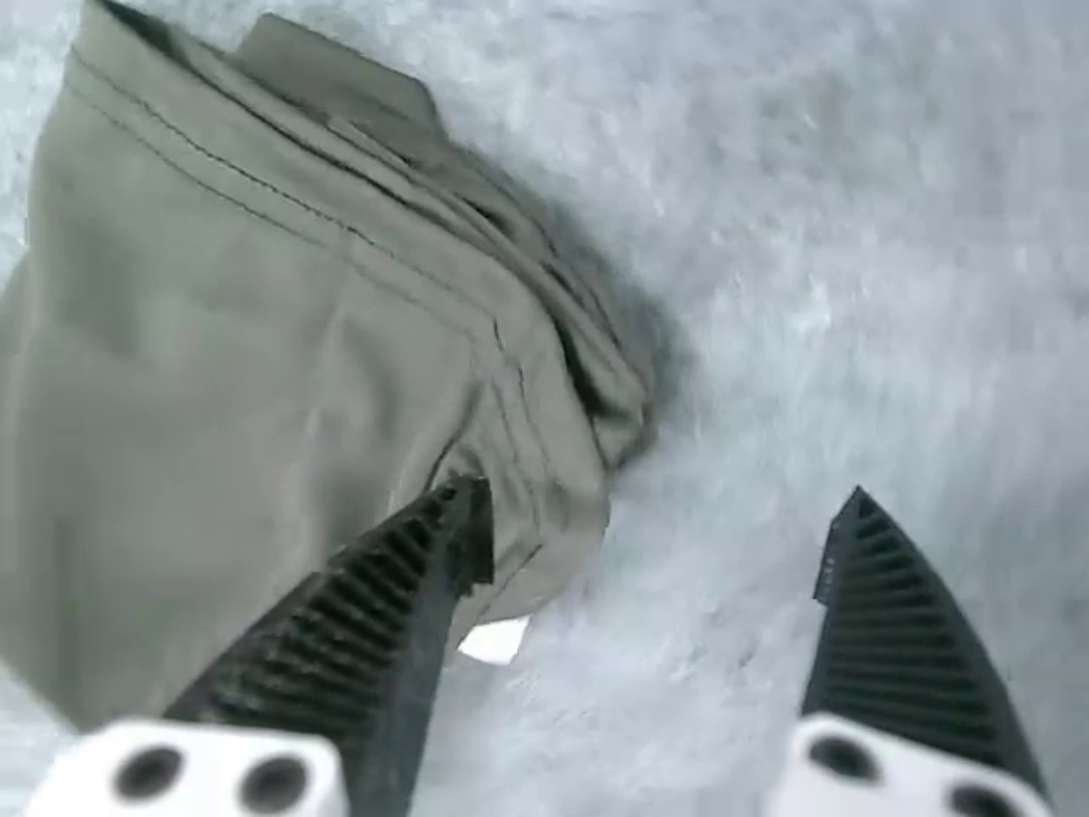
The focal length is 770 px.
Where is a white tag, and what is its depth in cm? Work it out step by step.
Location: (497, 644)
Edges: (473, 627), (519, 644)
Span in the image = sqrt((519 - 473)**2 + (644 - 627)**2) = 49 px
Actual span ~ 1.3 cm
Depth = focal length * actual span / span in the image = 770 * 1.3 / 49 = 20.4 cm
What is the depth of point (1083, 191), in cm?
16.3
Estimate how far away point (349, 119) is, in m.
0.173
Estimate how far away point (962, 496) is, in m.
0.186
